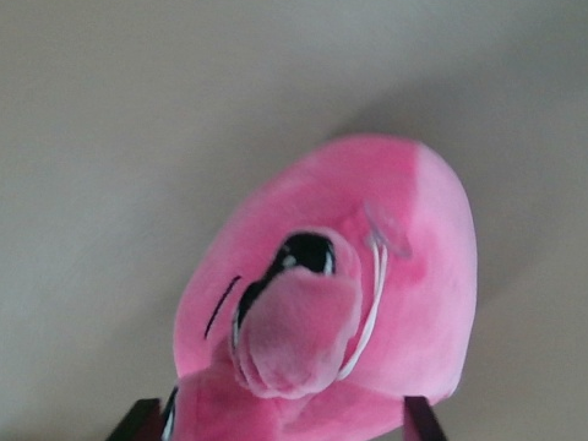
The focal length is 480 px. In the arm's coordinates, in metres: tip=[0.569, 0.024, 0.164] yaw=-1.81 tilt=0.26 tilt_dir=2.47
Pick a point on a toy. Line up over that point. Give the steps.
Toy: pixel (330, 310)
Where the gripper would land: (284, 404)
Error right in the image ≈ 0.015 m
Error up in the image ≈ 0.036 m
Image right, in the arm's axes = (cos(yaw), sin(yaw)) = (cos(-1.81), sin(-1.81)) = (-0.237, -0.972)
Image up, in the arm's axes = (-sin(yaw), cos(yaw)) = (0.972, -0.237)
Move = error right * image right + error up * image up = 0.015 * (-0.237, -0.972) + 0.036 * (0.972, -0.237) = (0.031, -0.023) m
Goal = tip + move = (0.569, 0.024) + (0.031, -0.023) = (0.600, 0.001) m
Distance to move = sqrt(0.031^2 + (-0.023)^2) = 0.039 m
Lined up already (within 0.02 m)? 0.039 >= 0.02, so no
